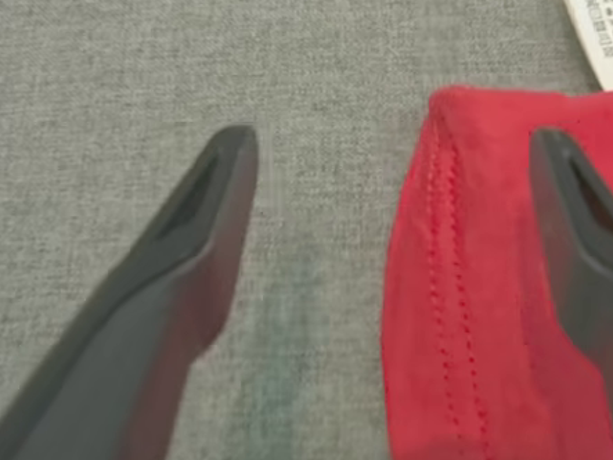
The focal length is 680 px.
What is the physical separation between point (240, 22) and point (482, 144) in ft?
0.217

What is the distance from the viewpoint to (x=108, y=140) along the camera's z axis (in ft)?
0.506

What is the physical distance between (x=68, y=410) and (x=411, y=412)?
2.93 inches

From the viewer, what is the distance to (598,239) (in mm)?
80

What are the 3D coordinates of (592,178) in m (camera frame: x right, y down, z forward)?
(0.038, -0.007, 0.087)

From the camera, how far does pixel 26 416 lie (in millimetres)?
68

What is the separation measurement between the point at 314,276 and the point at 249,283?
0.013m

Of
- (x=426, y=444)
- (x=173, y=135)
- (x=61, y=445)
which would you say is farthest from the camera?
(x=173, y=135)

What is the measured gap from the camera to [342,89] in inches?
5.96

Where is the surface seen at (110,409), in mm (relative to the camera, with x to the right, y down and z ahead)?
(-18, 17, 70)

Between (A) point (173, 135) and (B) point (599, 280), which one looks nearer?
(B) point (599, 280)

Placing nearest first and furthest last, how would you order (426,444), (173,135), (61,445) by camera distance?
(61,445)
(426,444)
(173,135)

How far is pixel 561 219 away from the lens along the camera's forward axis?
0.279 feet

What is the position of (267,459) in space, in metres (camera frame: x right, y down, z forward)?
(-0.006, 0.041, 0.130)

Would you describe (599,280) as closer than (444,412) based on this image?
Yes

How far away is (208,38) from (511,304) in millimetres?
92

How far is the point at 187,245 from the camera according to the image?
0.082 m

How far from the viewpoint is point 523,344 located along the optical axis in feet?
0.423

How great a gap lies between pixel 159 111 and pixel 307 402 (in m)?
0.072

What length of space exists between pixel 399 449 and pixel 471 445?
0.51 inches

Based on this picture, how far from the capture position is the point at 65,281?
0.145 meters

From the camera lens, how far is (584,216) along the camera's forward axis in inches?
3.25
